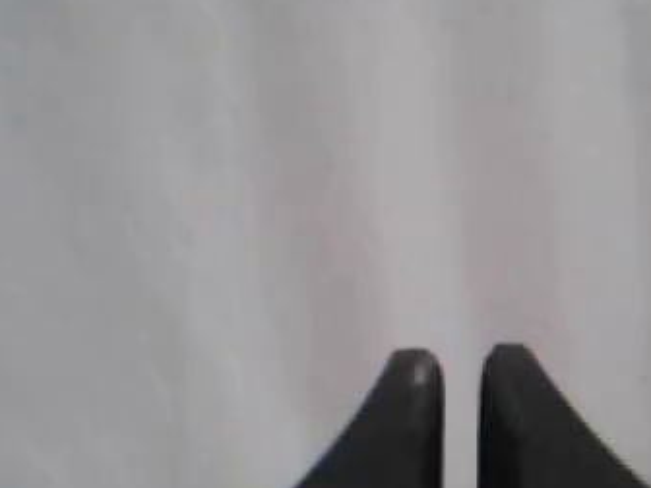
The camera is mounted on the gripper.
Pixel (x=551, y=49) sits 58 centimetres from the camera.
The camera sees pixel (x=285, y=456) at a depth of 62 centimetres.
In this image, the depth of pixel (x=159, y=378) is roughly 61 centimetres.
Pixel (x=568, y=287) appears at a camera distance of 61 centimetres.
